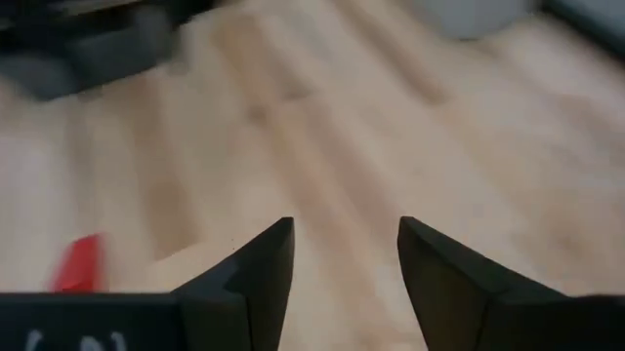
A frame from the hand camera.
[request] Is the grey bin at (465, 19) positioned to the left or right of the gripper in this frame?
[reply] Right, as far as I can tell.
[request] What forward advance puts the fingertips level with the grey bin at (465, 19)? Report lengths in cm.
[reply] Approximately 31.8 centimetres.
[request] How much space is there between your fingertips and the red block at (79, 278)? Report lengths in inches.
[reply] 10.5 inches away.
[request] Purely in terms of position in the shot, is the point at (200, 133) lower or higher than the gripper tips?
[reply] In the shot, the point at (200, 133) appears higher than the gripper tips.
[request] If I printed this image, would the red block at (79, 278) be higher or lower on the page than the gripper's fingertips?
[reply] In the image, the red block at (79, 278) appears lower than the gripper's fingertips.
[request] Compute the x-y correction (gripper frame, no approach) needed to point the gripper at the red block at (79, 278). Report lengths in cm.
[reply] It's 20.9 centimetres to the left and 11.5 centimetres down in the gripper's frame.
